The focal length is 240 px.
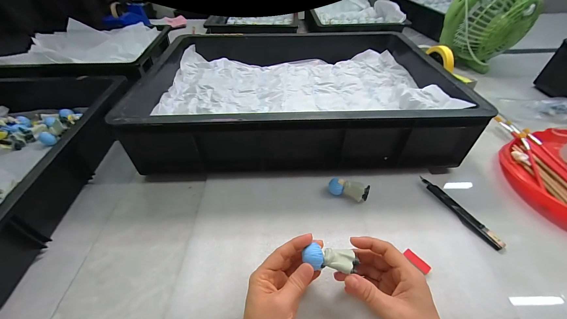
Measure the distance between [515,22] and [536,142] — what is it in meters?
0.350

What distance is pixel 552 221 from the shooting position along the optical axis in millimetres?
376

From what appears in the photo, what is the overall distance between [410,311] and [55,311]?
40.1 cm

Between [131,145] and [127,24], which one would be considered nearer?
[131,145]

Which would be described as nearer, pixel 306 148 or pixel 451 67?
pixel 306 148

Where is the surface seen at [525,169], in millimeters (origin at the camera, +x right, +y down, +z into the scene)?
(433, 18, 433)

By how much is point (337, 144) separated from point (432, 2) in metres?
1.141

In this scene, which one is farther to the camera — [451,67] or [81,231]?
[451,67]

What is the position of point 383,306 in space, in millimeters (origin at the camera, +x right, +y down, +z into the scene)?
(99, 145, 238)

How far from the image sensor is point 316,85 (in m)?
0.557

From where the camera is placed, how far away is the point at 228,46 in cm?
65.4

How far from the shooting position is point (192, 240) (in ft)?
1.152

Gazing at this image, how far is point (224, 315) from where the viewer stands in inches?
11.09

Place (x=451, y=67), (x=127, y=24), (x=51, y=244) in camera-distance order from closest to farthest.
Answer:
1. (x=51, y=244)
2. (x=451, y=67)
3. (x=127, y=24)

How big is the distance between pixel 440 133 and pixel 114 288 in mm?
522

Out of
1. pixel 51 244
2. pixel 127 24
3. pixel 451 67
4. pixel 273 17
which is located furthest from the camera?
pixel 273 17

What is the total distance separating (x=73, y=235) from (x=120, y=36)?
2.263ft

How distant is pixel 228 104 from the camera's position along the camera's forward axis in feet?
1.616

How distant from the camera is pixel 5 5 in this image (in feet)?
2.432

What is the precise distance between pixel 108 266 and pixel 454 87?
2.022ft

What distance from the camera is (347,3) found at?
3.517 ft

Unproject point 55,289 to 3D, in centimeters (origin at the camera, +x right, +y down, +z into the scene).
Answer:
(-28.8, 16.3, 30.4)

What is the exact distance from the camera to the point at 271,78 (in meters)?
0.582
